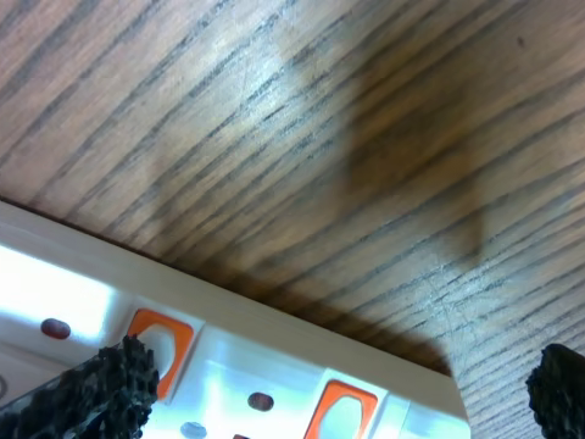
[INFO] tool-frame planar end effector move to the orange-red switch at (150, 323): 50 millimeters to the left, 6 millimeters up.
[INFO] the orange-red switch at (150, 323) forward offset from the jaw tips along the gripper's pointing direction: 7 millimeters.
